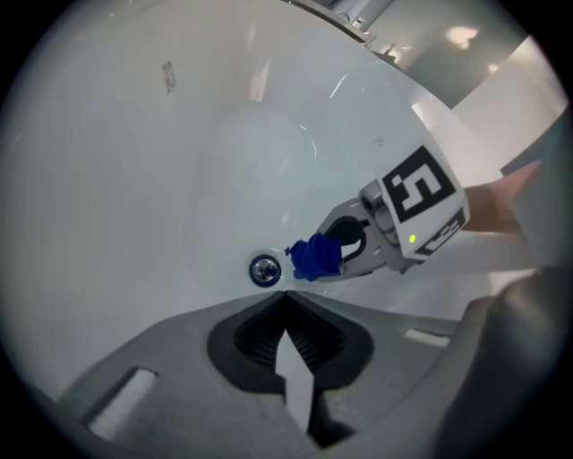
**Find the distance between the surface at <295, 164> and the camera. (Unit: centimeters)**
35.9 cm

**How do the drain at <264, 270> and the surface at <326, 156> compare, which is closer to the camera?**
The drain at <264, 270>

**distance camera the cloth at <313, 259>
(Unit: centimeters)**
15.0 cm

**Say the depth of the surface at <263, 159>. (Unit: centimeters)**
33.2 cm

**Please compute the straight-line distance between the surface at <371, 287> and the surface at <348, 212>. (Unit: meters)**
0.204 m

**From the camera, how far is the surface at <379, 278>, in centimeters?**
25.1 cm

